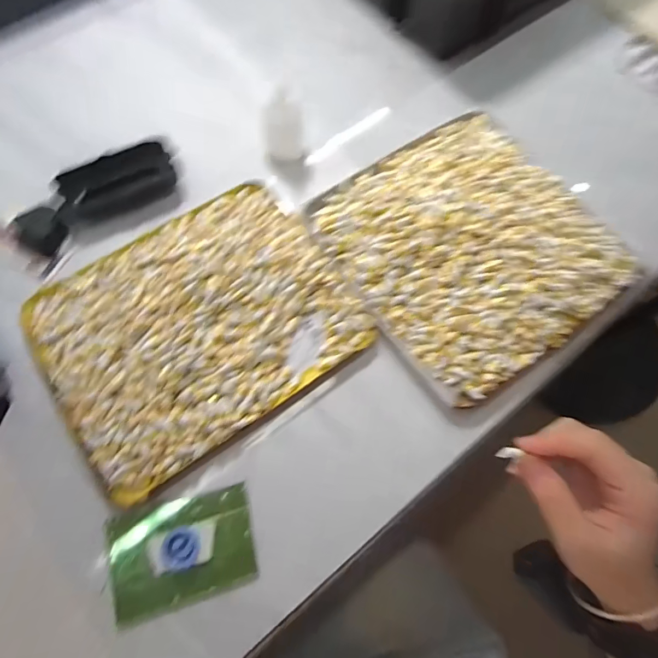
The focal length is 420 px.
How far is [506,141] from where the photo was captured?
0.427 metres

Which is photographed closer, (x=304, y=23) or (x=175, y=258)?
(x=175, y=258)

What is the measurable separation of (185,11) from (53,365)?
457 mm

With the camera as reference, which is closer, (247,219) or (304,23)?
(247,219)

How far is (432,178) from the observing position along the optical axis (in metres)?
0.399

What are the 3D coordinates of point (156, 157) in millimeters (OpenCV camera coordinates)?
(-168, -168, 413)

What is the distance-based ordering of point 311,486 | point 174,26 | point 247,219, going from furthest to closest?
1. point 174,26
2. point 247,219
3. point 311,486

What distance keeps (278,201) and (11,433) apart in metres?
0.298

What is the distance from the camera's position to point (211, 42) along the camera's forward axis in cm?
52.1

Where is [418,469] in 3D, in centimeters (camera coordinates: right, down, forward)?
(7.3, 11.4, 34.3)

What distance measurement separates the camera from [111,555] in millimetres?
304

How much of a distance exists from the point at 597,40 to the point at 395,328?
0.447 m

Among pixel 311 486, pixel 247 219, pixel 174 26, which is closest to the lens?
pixel 311 486

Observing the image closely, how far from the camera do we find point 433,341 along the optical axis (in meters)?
0.356

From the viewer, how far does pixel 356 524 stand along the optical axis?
337mm

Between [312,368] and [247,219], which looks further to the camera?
[247,219]

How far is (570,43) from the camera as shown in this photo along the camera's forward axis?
0.501 metres

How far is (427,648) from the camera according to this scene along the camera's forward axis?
16.63 inches

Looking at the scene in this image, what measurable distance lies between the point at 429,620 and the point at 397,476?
213mm

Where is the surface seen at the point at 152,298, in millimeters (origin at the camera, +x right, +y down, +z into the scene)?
(-148, -25, 353)

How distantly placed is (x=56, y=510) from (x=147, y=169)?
0.307 metres

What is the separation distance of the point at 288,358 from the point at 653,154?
44.4 centimetres

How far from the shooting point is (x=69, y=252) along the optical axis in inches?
15.47
